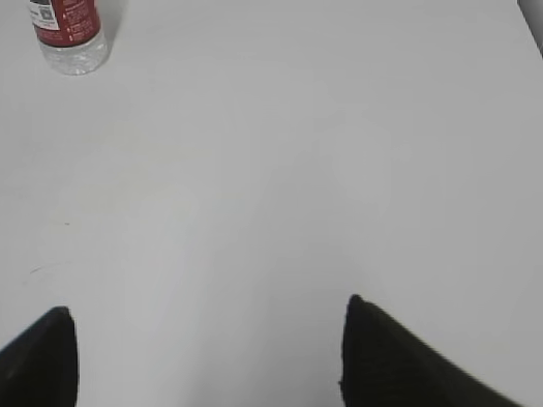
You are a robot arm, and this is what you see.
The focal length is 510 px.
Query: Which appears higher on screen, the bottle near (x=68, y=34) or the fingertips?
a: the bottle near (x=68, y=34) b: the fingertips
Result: a
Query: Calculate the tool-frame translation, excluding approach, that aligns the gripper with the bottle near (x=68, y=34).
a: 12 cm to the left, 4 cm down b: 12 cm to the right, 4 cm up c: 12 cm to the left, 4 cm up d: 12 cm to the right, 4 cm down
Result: c
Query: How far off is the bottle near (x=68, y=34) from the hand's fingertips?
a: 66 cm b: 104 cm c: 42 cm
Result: c
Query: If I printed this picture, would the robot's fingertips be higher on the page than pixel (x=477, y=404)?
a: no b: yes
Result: b
